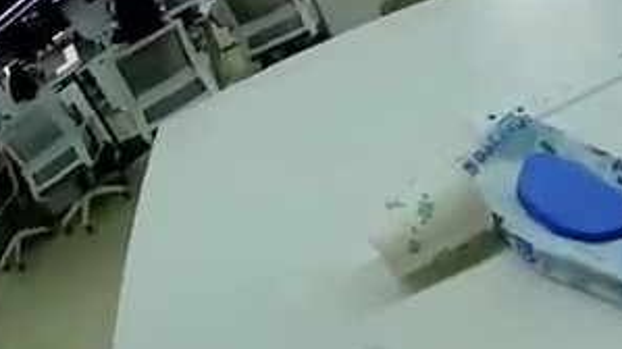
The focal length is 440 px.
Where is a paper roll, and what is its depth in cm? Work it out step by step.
Location: (439, 212)
Edges: (378, 248), (476, 189)
Span in the image = √((476 − 378)² + (248 − 189)²) = 114 px
True span ≈ 8.3 cm
Distance from the camera = focal length × true span / span in the image = 440 × 8.3 / 114 = 32.0 cm
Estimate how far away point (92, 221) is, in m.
2.718
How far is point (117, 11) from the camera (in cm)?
226.8
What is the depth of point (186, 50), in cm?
237.7
